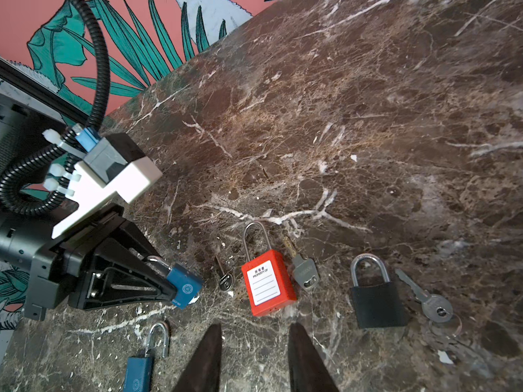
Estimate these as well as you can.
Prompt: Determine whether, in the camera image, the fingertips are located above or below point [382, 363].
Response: Above

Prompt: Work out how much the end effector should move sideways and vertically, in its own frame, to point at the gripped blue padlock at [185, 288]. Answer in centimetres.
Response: Left: 6.6 centimetres; down: 8.2 centimetres

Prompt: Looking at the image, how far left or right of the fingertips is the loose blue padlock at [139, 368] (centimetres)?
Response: Left: 13.0 centimetres

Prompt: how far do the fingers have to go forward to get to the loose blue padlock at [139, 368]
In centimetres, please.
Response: 9.3 centimetres

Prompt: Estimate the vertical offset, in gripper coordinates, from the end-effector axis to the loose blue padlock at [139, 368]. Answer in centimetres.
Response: Down: 18.6 centimetres

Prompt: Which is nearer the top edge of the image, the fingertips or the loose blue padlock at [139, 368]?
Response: The fingertips

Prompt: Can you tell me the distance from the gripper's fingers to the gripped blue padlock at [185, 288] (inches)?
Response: 5.9 inches

